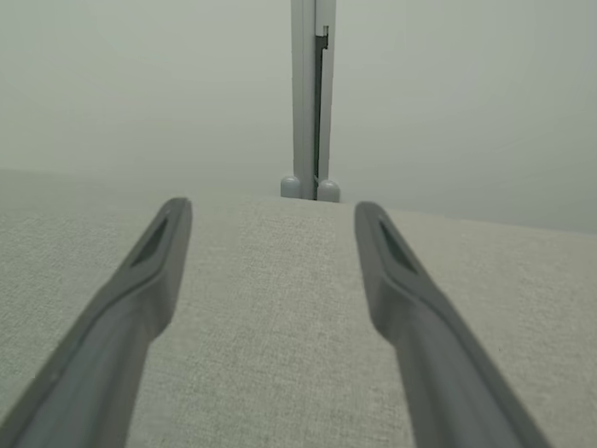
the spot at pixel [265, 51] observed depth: 63.2 centimetres
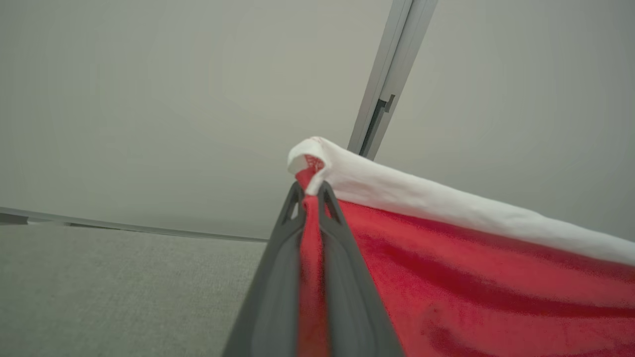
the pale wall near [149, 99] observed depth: 43.5 centimetres
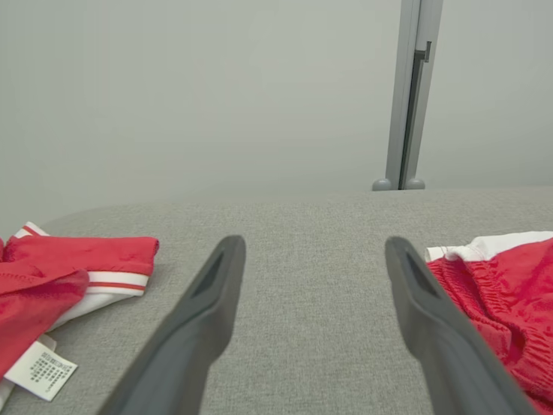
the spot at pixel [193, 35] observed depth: 64.2 centimetres
